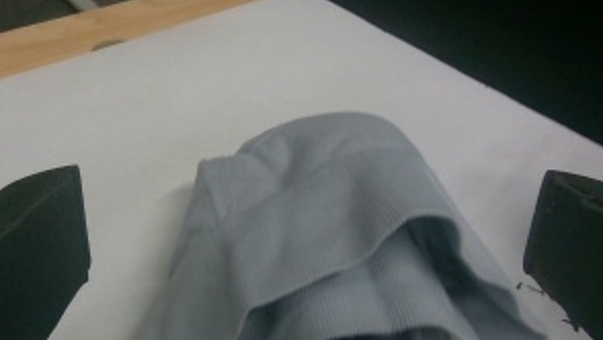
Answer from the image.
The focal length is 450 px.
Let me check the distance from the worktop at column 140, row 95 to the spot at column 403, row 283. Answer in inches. 10.3
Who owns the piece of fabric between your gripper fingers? I can't tell from a photo.
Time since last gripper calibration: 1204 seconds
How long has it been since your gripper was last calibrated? It has been 1204 seconds since my gripper was last calibrated.
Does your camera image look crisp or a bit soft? A bit soft and grainy.
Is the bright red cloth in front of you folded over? The cloth is grey-blue, not red.
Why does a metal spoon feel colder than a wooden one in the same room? Metal conducts heat away from the hand faster than wood does.
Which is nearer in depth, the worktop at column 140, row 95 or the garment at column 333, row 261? garment
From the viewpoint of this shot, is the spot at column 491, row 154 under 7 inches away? No.
